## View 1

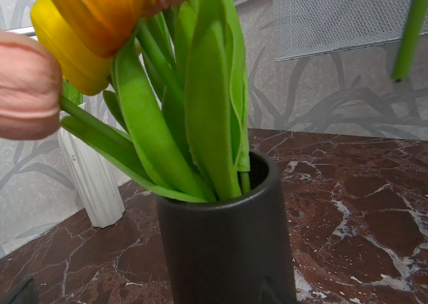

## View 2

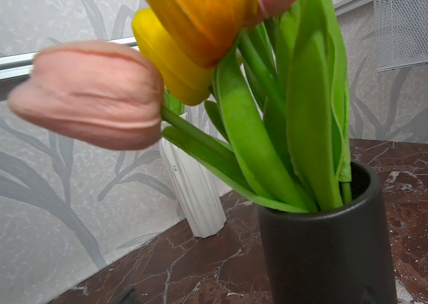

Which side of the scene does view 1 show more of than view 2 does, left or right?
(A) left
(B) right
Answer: B
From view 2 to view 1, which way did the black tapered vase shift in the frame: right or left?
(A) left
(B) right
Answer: A
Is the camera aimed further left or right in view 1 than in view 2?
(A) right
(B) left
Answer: A
